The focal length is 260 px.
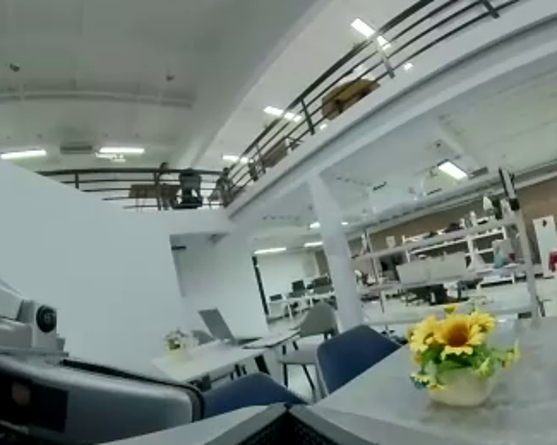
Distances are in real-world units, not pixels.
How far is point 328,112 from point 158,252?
2.87 m

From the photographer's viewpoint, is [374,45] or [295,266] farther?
[295,266]

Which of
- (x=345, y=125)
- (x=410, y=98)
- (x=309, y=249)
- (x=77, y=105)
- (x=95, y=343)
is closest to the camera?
(x=95, y=343)

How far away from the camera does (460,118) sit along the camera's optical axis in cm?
290.7

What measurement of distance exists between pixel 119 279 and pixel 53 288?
65.4 centimetres

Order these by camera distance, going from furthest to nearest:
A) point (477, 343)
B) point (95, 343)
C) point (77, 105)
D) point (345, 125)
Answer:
point (77, 105) → point (345, 125) → point (95, 343) → point (477, 343)

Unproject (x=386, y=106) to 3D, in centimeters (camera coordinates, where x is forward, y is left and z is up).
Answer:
(265.5, -113.7, 128.3)

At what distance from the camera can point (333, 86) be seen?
11.477ft

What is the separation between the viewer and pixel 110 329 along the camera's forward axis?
1.96 m

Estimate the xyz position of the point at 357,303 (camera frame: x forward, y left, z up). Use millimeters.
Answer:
(3005, -986, -989)

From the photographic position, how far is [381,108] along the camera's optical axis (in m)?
2.70

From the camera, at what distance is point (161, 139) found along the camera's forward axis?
6368 millimetres

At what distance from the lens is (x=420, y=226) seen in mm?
5372

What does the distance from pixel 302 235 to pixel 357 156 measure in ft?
10.60

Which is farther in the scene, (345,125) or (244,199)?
(244,199)

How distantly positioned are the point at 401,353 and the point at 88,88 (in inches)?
245.93

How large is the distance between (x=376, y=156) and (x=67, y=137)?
254.55 inches

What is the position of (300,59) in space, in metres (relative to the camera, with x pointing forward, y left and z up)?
(4.393, -0.371, 2.922)

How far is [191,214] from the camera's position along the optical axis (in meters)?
4.62

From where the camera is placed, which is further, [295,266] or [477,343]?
[295,266]

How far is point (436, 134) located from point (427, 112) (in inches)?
38.25

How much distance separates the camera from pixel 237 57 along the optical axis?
178.87 inches

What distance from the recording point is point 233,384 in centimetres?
56.7
